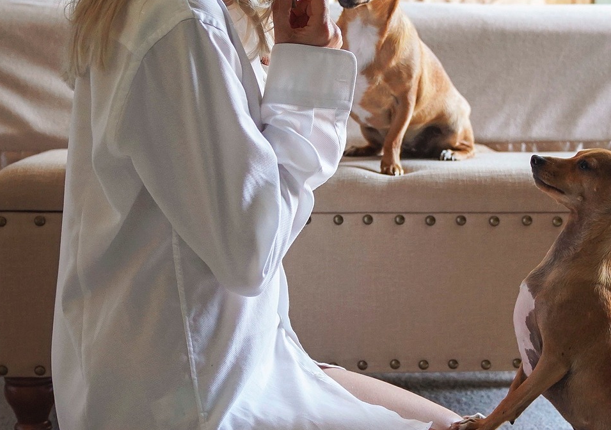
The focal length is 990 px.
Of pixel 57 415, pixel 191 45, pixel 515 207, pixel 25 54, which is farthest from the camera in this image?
pixel 25 54

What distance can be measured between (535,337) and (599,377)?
0.37 ft

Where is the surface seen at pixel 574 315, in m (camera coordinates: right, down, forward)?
(0.38, 0.14, 1.39)

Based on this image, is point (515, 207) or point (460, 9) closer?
point (515, 207)

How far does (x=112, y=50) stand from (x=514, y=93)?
130cm

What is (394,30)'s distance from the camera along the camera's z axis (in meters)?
1.79

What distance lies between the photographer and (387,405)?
1489mm

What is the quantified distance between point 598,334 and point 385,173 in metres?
0.55

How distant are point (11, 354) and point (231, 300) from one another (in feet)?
2.38

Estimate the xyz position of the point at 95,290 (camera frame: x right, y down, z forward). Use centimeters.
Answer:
(-26, 9, 123)

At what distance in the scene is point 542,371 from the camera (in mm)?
1397

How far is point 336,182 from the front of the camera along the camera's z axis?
1769 mm

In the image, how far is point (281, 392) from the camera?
1.27 metres

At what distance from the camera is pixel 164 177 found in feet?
3.66

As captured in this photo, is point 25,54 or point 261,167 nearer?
point 261,167

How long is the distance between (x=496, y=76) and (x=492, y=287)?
2.02ft

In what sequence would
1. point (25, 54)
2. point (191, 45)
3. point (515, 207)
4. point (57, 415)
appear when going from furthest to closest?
point (25, 54)
point (515, 207)
point (57, 415)
point (191, 45)

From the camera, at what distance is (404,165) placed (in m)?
1.86

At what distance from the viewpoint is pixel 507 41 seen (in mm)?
2219

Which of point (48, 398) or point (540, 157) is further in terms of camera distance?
point (48, 398)

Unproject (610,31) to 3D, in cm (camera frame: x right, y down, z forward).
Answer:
(69, -41, 221)

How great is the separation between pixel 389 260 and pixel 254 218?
2.42ft

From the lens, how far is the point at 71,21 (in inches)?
48.1
